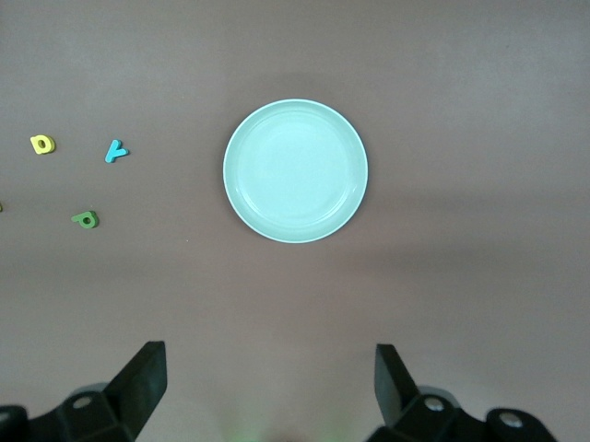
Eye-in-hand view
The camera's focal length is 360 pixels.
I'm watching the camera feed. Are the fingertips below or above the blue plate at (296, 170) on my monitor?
Below
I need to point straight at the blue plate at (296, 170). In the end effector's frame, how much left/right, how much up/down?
13 mm right, then 92 mm up
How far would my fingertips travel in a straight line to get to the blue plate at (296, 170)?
Approximately 368 mm
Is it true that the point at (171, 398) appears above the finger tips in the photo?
No
